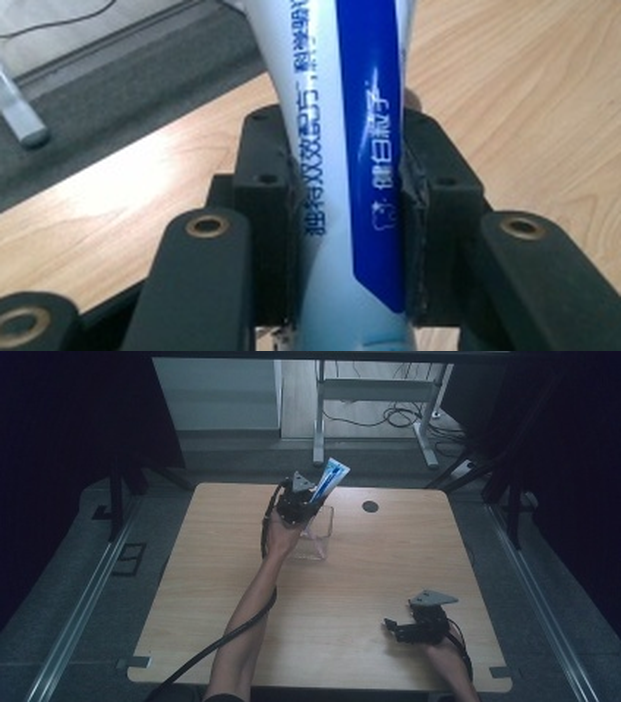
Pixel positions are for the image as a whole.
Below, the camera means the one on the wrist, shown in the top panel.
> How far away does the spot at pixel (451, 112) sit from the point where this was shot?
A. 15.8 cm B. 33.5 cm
B
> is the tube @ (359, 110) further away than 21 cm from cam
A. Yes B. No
B
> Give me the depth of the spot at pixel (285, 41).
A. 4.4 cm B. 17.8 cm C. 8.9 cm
C
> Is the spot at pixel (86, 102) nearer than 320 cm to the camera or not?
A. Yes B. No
A
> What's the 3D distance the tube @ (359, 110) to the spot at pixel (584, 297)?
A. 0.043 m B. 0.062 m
A
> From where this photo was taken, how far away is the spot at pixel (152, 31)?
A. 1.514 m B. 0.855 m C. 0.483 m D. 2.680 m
A
